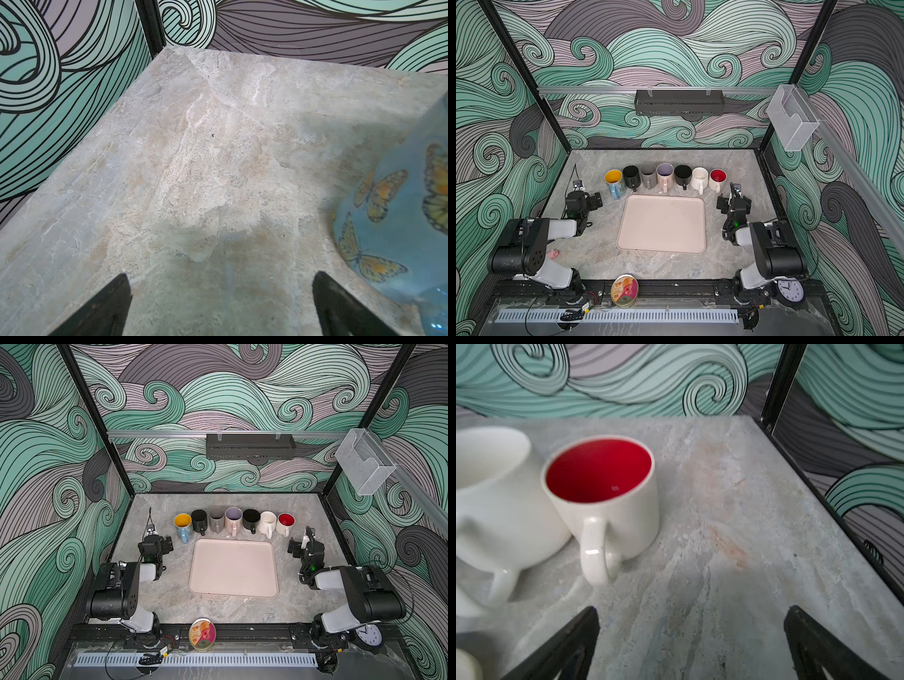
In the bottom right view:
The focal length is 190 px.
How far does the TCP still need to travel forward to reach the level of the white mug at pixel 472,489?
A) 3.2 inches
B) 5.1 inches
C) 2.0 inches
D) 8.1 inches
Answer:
C
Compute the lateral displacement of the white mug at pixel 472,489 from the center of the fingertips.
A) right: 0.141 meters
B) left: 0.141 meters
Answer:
B
